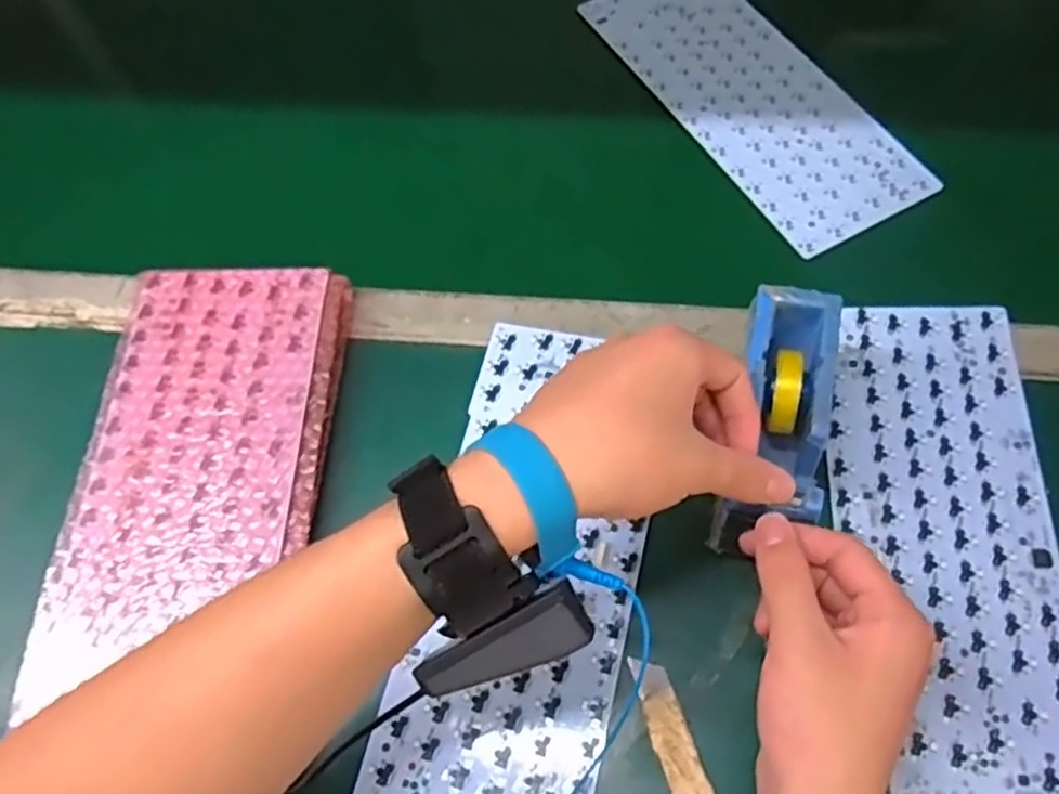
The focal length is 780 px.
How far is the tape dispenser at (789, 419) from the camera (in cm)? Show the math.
Opposite edges: (785, 287), (736, 554)
Actual size ≈ 14.9 cm
Size in pixels = √((785 - 736)² + (554 - 287)²) = 271 px
Depth = focal length · actual size / size in pixels = 780 · 14.9 / 271 = 42.9 cm
